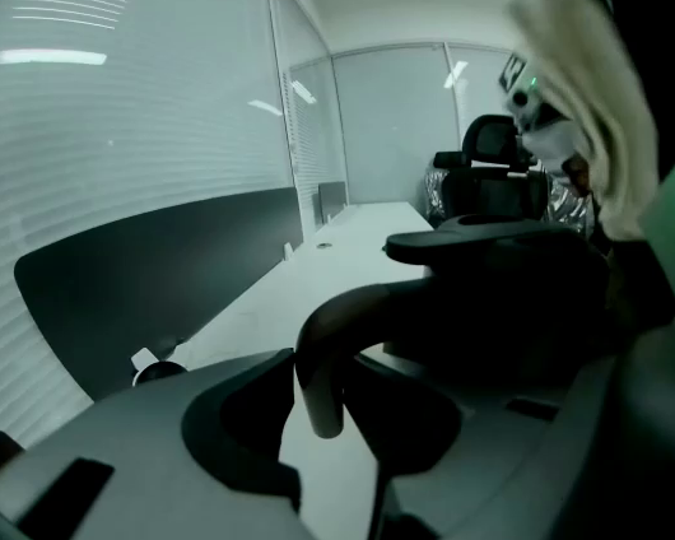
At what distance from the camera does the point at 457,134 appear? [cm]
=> 141.7 cm.
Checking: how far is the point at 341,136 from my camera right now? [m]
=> 1.601 m.
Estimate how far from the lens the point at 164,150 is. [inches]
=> 9.6 in.
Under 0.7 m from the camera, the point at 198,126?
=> Yes.
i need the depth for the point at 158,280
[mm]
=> 242 mm.
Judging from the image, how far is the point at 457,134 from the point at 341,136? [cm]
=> 111.3 cm.
